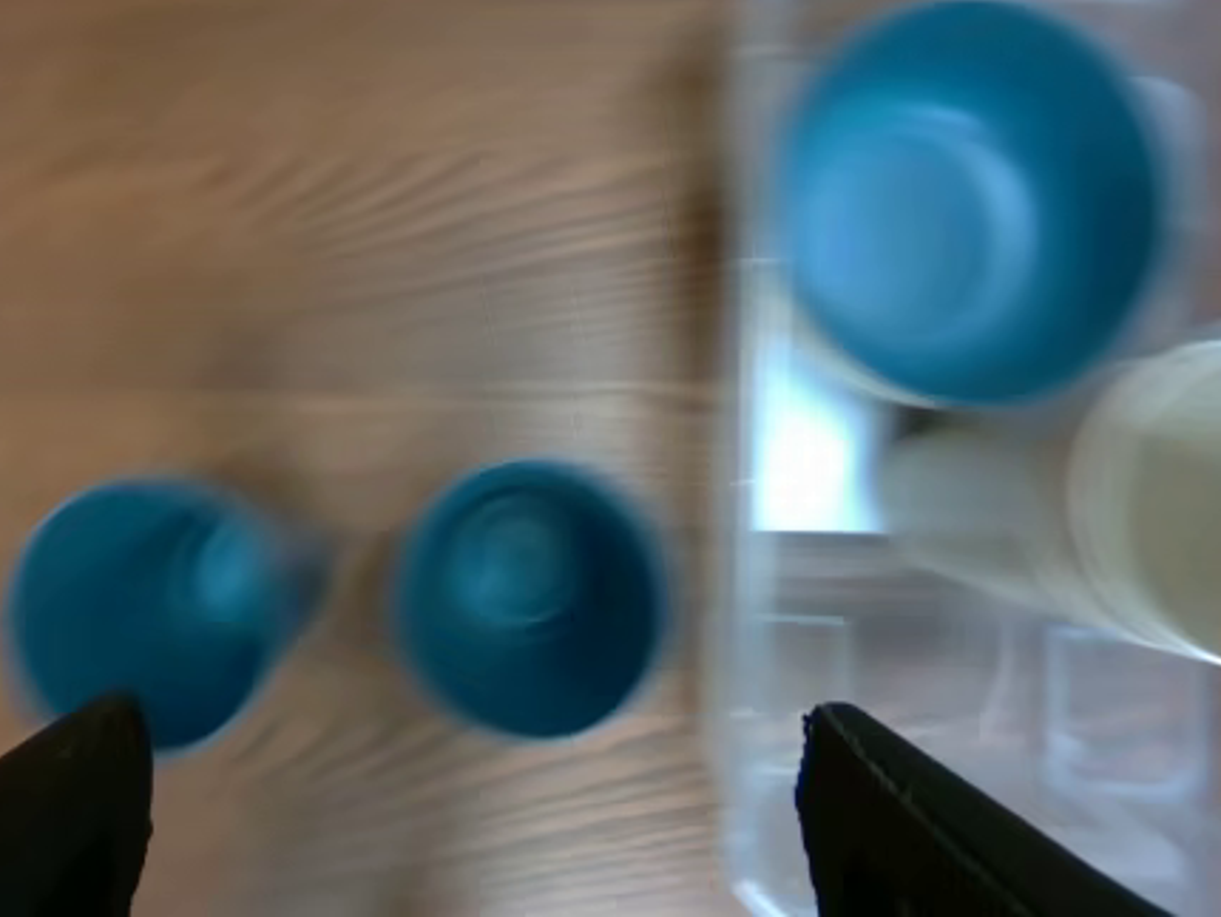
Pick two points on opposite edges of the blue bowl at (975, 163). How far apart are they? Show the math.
Actual span ~ 16.7 cm
Edge pixels: (968, 0), (983, 405)
Apparent span = sqrt((983 - 968)**2 + (405 - 0)**2) = 405 px
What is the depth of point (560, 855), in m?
0.445
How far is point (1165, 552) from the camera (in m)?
0.266
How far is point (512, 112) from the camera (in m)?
0.477
